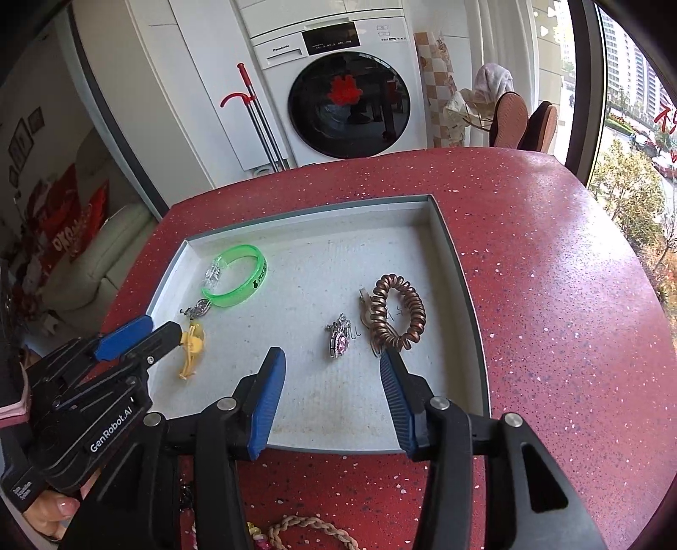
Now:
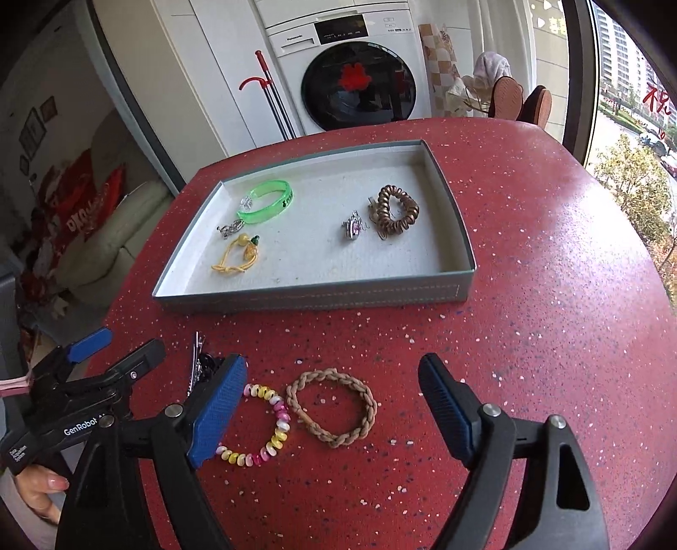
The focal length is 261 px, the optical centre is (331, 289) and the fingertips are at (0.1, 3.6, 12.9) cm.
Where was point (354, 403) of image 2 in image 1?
[339, 547]
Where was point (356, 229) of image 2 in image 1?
[342, 344]
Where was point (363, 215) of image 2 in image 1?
[353, 315]
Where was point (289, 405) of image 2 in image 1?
[273, 546]
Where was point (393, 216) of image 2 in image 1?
[392, 319]
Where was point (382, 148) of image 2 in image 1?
[379, 205]
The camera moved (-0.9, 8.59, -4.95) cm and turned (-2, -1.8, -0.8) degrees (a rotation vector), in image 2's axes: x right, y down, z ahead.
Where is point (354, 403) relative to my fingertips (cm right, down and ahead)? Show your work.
Same point in image 1: (339, 547)
Lens distortion: too large to triangulate
Depth ≈ 15.8 cm
Right of the camera ≈ 1.5 cm
Down from the camera ≈ 7.4 cm
Offset = (right, down, depth) − fingertips = (1.5, 7.4, 15.8) − (0.1, 3.6, 12.9) = (1.4, 3.8, 2.9) cm
Would closing now pinch that exact spot? no
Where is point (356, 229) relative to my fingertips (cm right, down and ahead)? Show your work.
Same point in image 1: (342, 344)
Lens distortion: small
Corrected for the turn = (342, 344) rotated by (2, 1.8, 0.8) degrees = (349, 335)
Shift in y = 335 − 229 = 106 px
Pixels from centre = 335 − 289 = 46 px
Depth = (focal length × move down − pixels from centre × move ahead) / shift = (261 × 8.59 − 46 × (-4.95)) / 106 = (2241.99 − (-227.7)) / 106 = 2469.69 / 106 = 23.3 cm
Right of the camera ≈ 2.3 cm
Down from the camera ≈ -5.5 cm
Offset = (right, down, depth) − fingertips = (2.3, -5.5, 23.3) − (0.1, 3.6, 12.9) = (2.2, -9.1, 10.4) cm
Would closing now pinch that exact spot? no
